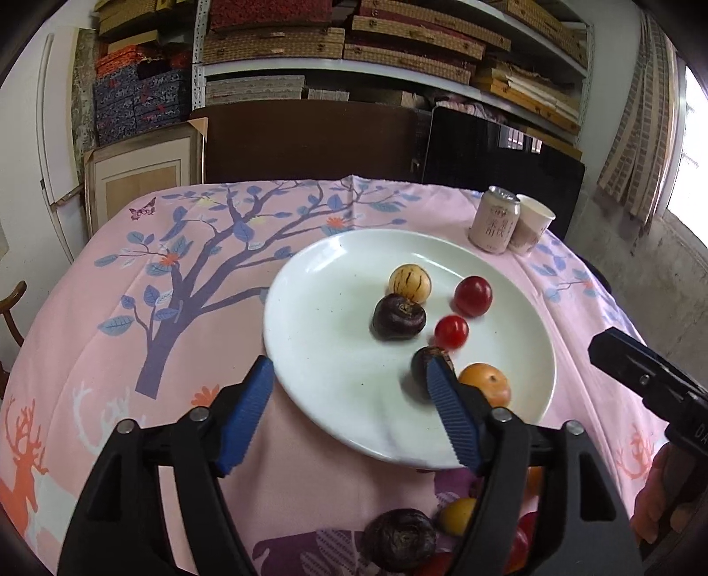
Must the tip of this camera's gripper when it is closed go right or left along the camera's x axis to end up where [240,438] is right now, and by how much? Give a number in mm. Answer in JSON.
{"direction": "left", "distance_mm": 35}

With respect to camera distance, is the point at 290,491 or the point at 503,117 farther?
the point at 503,117

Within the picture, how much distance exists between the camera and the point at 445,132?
86.3 centimetres

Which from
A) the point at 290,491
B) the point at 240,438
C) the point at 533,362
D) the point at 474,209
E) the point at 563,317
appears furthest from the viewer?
the point at 474,209

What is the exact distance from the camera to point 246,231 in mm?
331

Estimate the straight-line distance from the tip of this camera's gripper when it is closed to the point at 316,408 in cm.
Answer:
3.8

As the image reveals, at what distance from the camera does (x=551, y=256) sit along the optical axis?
1.242 feet

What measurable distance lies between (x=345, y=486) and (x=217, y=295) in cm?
20.2

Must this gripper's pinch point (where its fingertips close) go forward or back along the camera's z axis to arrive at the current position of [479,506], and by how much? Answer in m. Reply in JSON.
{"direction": "back", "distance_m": 0.088}

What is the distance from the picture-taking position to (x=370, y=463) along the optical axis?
151mm

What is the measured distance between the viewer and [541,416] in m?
0.141

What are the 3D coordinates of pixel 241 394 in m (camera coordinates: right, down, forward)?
(-0.037, 0.035, 0.084)

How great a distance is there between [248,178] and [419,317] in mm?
971

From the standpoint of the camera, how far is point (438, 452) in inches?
5.38

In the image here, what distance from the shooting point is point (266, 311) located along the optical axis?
0.190m

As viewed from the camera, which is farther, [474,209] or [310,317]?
[474,209]

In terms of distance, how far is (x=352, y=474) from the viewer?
14.4 centimetres

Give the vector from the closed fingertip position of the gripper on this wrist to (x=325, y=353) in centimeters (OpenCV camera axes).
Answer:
(-1.8, 1.2, 7.4)

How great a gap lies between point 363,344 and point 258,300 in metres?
0.105

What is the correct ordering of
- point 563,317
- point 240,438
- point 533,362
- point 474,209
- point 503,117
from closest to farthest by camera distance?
point 240,438, point 533,362, point 563,317, point 474,209, point 503,117

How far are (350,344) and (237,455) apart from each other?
15.2 centimetres

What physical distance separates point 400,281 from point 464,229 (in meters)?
0.243

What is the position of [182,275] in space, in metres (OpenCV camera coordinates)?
(-0.185, -0.018, 0.261)

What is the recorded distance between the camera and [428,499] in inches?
5.23

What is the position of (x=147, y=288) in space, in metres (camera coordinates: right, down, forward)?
(-0.223, -0.004, 0.239)

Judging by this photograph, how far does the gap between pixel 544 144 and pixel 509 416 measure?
1380mm

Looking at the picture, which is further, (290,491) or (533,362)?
(533,362)
